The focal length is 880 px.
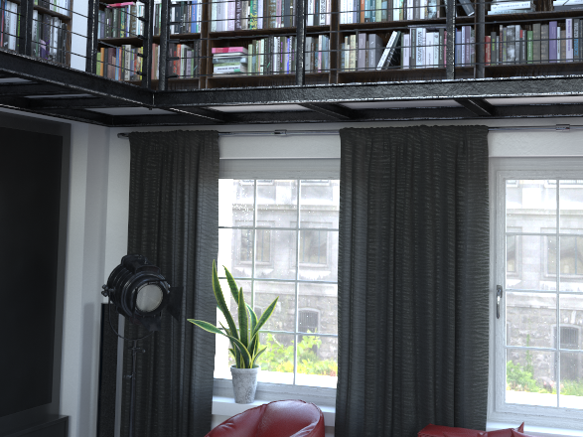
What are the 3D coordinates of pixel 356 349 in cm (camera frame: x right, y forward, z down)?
(40, 544, 80)

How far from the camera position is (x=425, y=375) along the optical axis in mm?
5269

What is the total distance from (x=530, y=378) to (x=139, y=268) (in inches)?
95.3

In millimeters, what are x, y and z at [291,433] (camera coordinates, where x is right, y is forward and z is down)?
(5, 5157, 1228)

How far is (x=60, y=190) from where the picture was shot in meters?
6.00

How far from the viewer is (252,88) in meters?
4.81

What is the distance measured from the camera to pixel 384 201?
5.42 m

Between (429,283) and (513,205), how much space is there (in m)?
0.72

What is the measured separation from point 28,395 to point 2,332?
50cm

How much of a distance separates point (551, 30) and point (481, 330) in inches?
70.4

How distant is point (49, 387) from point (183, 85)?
85.8 inches

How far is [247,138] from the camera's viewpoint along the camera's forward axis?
5.88 metres

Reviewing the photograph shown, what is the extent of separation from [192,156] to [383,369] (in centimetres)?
188

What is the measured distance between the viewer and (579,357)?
5178 mm

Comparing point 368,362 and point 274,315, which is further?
point 274,315

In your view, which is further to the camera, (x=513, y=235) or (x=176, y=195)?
(x=176, y=195)

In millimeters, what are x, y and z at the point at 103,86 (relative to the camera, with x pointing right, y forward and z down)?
(-983, 4648, -692)

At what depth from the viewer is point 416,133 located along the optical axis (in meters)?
5.32

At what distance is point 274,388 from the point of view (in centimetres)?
591

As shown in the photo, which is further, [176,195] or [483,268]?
[176,195]

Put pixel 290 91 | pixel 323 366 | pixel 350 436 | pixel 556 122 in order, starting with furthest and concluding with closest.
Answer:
pixel 323 366 > pixel 350 436 > pixel 556 122 > pixel 290 91

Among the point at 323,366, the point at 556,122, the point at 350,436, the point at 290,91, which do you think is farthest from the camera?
the point at 323,366

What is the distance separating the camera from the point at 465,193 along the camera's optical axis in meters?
5.23
